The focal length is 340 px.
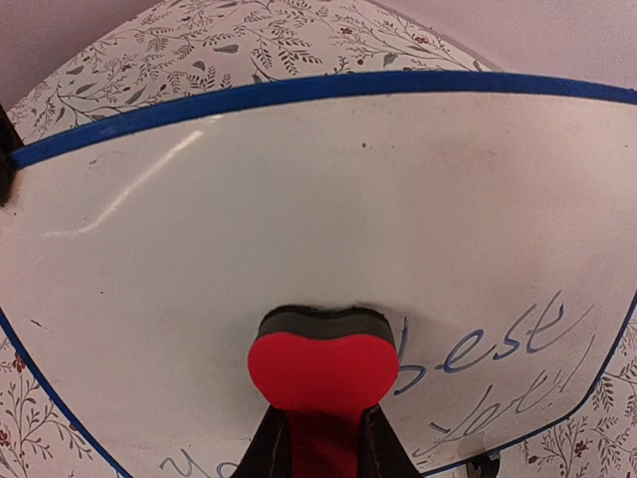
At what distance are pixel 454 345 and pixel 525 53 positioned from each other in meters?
0.396

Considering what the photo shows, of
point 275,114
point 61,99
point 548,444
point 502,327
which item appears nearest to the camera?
point 275,114

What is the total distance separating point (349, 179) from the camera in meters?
0.080

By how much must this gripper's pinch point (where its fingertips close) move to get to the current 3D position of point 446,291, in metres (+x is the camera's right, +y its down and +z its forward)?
(0.037, -0.036, 0.004)

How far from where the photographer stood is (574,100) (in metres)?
0.074

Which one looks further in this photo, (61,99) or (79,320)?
(61,99)

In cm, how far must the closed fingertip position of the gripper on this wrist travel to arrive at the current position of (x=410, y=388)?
4.0

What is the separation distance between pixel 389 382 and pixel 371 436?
1.5 cm

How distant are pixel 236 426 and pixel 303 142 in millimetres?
107

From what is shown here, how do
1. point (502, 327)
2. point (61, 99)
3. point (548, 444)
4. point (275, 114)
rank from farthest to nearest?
point (61, 99)
point (548, 444)
point (502, 327)
point (275, 114)

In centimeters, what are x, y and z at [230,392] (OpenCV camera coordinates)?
(-3.1, 5.4, 10.6)

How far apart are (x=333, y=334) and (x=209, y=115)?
60 millimetres

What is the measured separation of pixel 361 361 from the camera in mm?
79

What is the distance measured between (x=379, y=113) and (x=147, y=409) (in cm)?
12.9

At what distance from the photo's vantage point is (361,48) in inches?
13.51

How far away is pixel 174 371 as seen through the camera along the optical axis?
0.329 ft

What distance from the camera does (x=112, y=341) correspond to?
93mm

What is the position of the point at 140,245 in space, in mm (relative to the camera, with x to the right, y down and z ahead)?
(-48, 2, 82)

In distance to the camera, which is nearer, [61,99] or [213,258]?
[213,258]

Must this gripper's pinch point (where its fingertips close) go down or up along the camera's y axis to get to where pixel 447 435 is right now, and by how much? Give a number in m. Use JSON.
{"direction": "down", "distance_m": 0.044}

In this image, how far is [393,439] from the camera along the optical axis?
0.068 meters

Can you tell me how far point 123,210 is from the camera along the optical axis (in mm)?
78

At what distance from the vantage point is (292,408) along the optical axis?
81 mm

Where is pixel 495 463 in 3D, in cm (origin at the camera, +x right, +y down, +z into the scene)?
(10.4, 13.4, 15.2)

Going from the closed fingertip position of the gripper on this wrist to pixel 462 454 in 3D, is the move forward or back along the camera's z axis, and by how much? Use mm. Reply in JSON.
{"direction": "forward", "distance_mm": 60}

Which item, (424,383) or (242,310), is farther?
(424,383)

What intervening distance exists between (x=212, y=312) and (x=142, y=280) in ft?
0.072
